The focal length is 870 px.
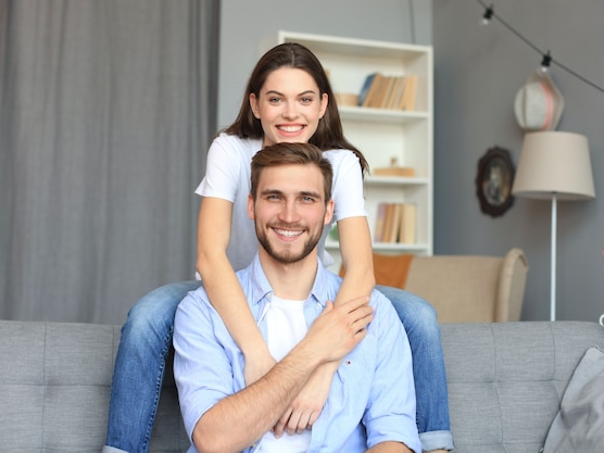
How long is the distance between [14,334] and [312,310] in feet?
2.26

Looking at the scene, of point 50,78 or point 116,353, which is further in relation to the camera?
point 50,78

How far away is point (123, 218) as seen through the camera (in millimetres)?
4652

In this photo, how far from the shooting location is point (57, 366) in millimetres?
1983

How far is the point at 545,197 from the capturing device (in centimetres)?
384

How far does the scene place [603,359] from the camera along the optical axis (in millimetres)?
2190

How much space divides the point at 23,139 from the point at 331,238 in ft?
5.66

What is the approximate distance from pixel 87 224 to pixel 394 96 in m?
1.86

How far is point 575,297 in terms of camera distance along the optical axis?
12.7 feet

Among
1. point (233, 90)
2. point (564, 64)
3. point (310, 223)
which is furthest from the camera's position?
point (233, 90)

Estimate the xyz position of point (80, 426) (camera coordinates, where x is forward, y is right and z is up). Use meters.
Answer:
(1.95, -0.50, -0.45)

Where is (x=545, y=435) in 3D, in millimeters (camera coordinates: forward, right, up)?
(2162, 605, -518)

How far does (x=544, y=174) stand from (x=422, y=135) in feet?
4.74

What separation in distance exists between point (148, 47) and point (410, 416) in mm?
3335

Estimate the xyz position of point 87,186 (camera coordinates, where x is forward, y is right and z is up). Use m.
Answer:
(4.60, -1.14, 0.21)

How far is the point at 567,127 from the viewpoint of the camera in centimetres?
398

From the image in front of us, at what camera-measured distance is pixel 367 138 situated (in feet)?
17.0

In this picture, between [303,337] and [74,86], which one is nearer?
[303,337]

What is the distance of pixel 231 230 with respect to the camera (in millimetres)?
2227

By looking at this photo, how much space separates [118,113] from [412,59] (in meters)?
1.76

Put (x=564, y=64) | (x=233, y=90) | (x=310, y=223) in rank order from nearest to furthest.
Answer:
(x=310, y=223) < (x=564, y=64) < (x=233, y=90)

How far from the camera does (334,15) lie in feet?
16.9

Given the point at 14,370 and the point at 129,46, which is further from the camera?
the point at 129,46
